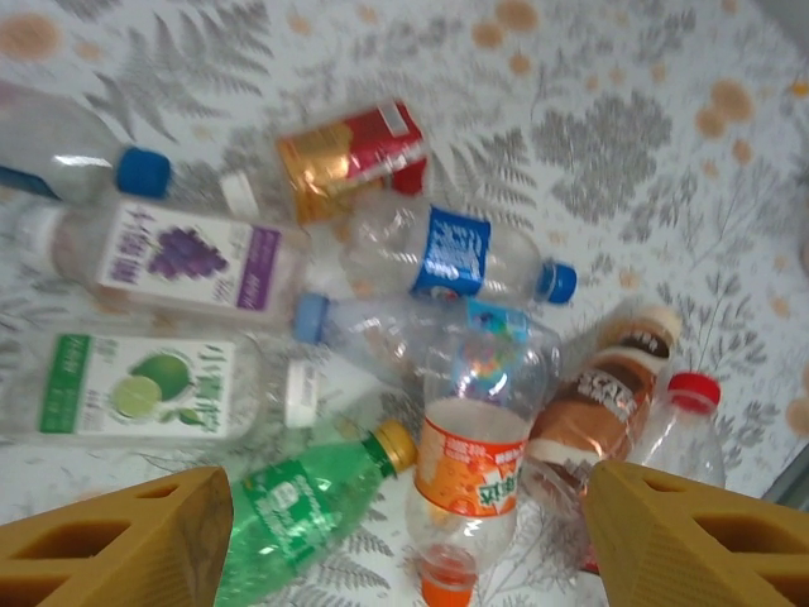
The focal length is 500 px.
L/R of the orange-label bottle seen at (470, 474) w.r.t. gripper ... Right
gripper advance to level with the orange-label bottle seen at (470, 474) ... 0.12 metres
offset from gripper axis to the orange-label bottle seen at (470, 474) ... Right 0.03 metres, down 0.11 metres
